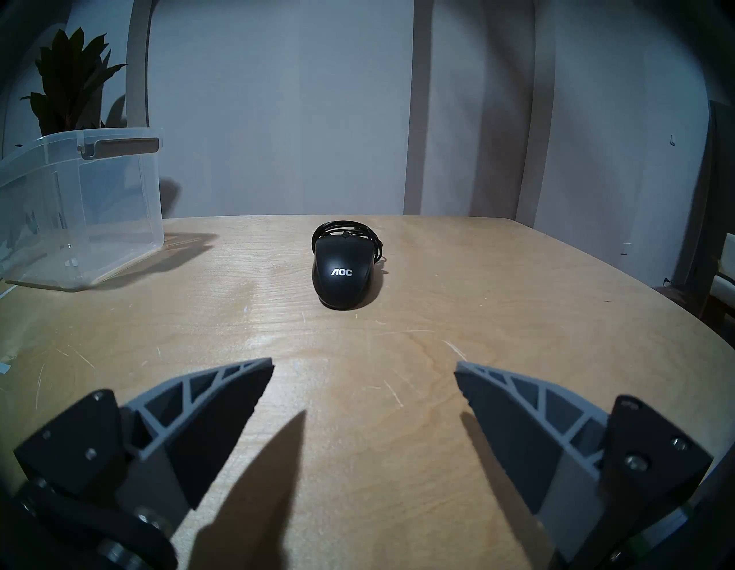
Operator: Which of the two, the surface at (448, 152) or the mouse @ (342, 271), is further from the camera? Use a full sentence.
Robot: Ranking the surface at (448, 152) and the mouse @ (342, 271) by depth, the farther comes out as the surface at (448, 152).
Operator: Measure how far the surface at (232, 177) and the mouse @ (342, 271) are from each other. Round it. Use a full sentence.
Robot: A string stretched from the surface at (232, 177) to the mouse @ (342, 271) would measure 1.4 metres.
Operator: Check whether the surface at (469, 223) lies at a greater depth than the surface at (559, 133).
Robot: no
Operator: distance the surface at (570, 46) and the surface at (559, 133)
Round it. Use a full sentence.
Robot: As the crow flies, the surface at (570, 46) to the surface at (559, 133) is 0.5 metres.
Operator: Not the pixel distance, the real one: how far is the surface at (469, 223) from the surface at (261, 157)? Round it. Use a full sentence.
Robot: The Euclidean distance from the surface at (469, 223) to the surface at (261, 157) measures 1.2 metres.
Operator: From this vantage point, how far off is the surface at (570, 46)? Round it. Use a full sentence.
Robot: Relative to the camera, the surface at (570, 46) sits at a depth of 1.1 metres.
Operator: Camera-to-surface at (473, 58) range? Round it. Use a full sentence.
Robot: Along the camera's viewing axis, the surface at (473, 58) is 1.3 metres out.
